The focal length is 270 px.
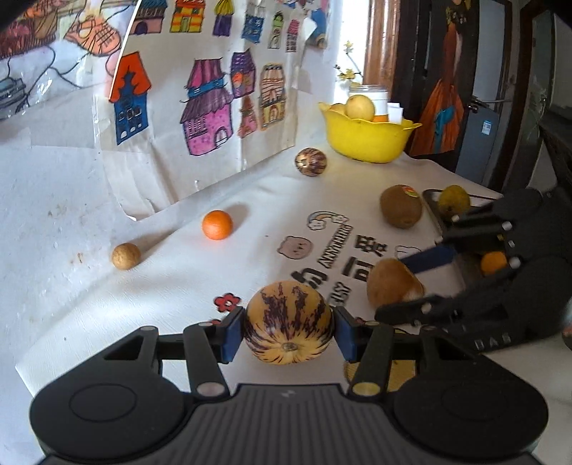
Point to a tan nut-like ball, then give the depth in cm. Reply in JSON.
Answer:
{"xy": [125, 256], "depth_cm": 21.1}

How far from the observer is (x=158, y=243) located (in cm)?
26.1

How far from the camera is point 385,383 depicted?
6.1cm

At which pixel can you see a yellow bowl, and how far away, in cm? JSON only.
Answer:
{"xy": [368, 138], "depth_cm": 44.8}

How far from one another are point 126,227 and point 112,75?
144mm

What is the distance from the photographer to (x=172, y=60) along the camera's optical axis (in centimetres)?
18.5

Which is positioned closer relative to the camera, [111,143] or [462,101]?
[111,143]

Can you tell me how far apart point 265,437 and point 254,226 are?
0.881 feet

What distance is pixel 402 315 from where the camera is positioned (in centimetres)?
16.3

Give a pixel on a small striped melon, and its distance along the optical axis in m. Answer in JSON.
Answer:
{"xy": [310, 162], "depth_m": 0.409}

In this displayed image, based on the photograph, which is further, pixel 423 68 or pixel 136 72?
pixel 423 68

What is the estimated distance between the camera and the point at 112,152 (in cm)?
18.0

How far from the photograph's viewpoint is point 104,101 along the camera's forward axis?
151mm

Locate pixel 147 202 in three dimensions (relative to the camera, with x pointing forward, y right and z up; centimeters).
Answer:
(21.3, -12.8, 4.2)

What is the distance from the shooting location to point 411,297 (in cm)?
17.0

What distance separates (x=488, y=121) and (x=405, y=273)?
197.6 cm

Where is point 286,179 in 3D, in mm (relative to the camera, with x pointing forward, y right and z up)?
(412, -3, 110)

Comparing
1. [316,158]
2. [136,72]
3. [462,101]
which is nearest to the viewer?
[136,72]

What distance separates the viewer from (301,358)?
13.5 cm

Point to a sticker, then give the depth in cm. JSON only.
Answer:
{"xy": [410, 191], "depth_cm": 30.4}

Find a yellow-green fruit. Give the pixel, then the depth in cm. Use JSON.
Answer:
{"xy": [453, 199], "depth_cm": 31.8}

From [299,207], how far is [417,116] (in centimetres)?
73.9

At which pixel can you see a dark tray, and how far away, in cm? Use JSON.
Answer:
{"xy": [434, 211], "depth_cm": 34.8}
